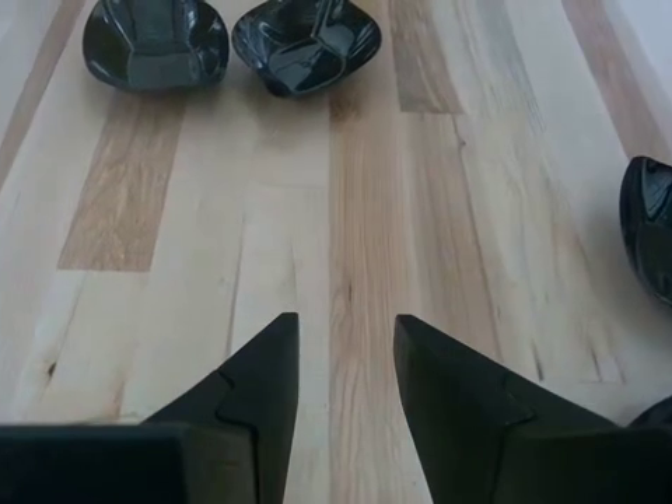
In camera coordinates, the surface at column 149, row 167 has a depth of 25.1 centimetres.
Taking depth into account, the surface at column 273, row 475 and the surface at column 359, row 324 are 14.2 centimetres apart.
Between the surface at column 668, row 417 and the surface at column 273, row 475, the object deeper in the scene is the surface at column 668, row 417.
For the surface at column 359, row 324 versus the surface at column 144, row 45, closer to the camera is the surface at column 359, row 324.
